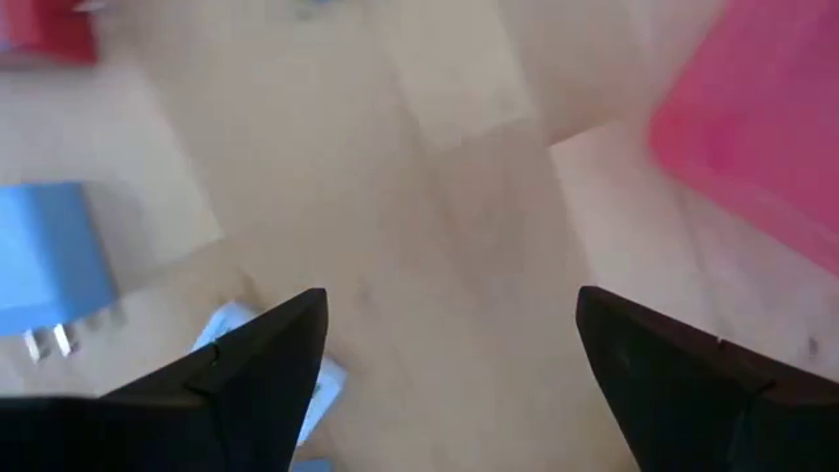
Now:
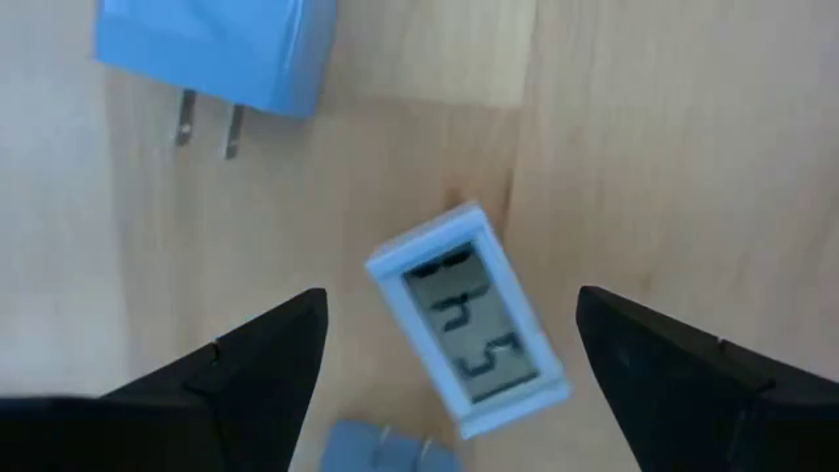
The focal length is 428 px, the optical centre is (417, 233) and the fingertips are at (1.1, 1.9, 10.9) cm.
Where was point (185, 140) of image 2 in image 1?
[47, 354]
